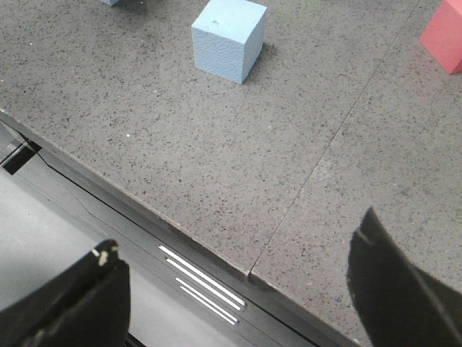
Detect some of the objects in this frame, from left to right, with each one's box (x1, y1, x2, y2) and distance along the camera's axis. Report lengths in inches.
- light blue cube: [192, 0, 267, 84]; 14.0 in
- red block: [420, 0, 462, 74]; 16.2 in

